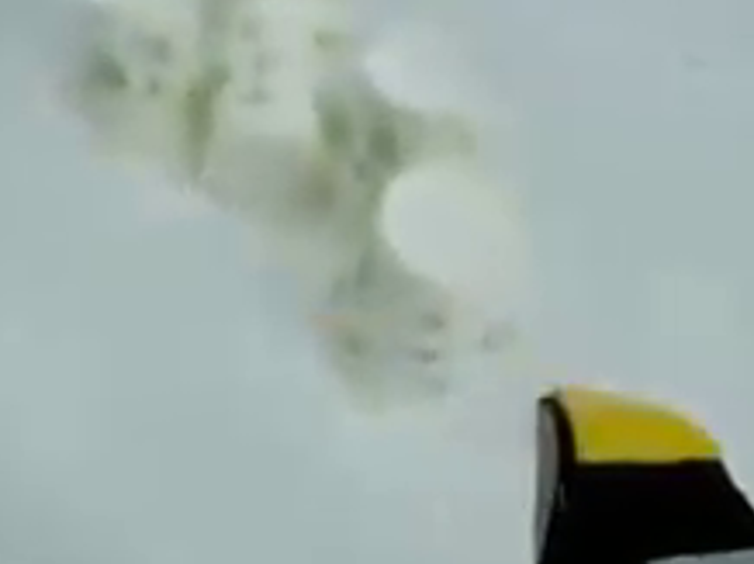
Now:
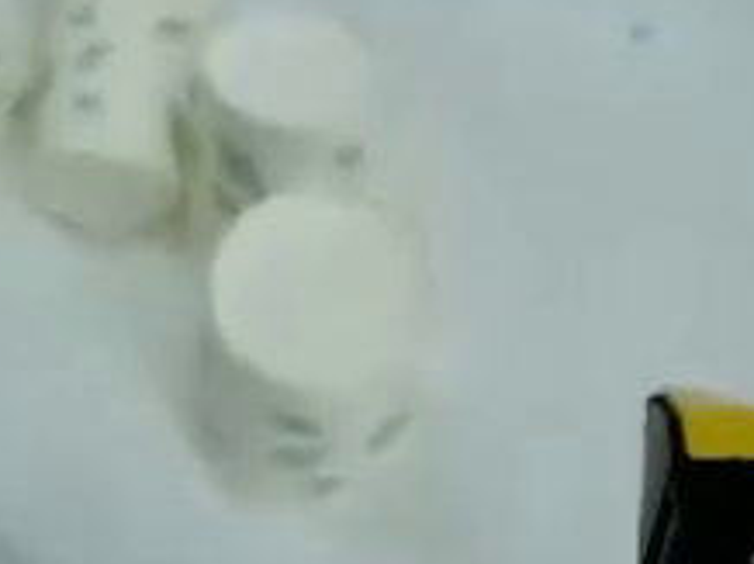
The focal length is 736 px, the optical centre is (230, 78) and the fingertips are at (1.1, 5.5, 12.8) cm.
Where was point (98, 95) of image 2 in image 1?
[270, 91]
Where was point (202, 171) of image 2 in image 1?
[350, 150]
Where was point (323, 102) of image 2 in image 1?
[447, 98]
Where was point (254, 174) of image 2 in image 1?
[393, 150]
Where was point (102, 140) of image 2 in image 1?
[271, 125]
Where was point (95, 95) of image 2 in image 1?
[267, 91]
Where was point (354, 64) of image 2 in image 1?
[461, 78]
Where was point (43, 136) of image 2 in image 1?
[217, 123]
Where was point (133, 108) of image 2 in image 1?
[298, 101]
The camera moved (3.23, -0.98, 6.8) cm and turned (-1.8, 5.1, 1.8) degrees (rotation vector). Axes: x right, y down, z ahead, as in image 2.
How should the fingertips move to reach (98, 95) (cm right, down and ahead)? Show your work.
Match in image 1: (270, 91)
Lens distortion: small
With the camera's turn undone = (270, 91) rotated by (1.8, -5.1, -1.8) degrees = (204, 68)
Disparity in x = 204 - 98 = 106 px
Pixels from centre = 204 - 230 = -26 px
Depth = (focal length * move right - pixels from centre * move ahead) / disparity = (736 * 3.23 - (-26) * 6.8) / 106 = (2377.28 - (-176.8)) / 106 = 2554.08 / 106 = 24.1 cm
Right of the camera = (x - centre x) * depth / focal length = (98 - 230) * 24.1 / 736 = -4.3 cm
Down from the camera = (y - centre y) * depth / focal length = (95 - 78) * 24.1 / 736 = 0.6 cm
Offset = (right, down, depth) - fingertips = (-4.3, 0.6, 24.1) - (1.1, 5.5, 12.8) = (-5.4, -4.9, 11.3) cm
Between the fingers? no
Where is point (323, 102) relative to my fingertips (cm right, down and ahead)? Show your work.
Match in image 1: (447, 98)
Lens distortion: too large to triangulate
Estimated depth ≈ 20.0 cm
Right of the camera = (x - centre x) * depth / focal length = (323 - 230) * 20.0 / 736 = 2.5 cm
Down from the camera = (y - centre y) * depth / focal length = (102 - 78) * 20.0 / 736 = 0.7 cm
Offset = (right, down, depth) - fingertips = (2.5, 0.7, 20.0) - (1.1, 5.5, 12.8) = (1.4, -4.8, 7.2) cm
Between the fingers? no
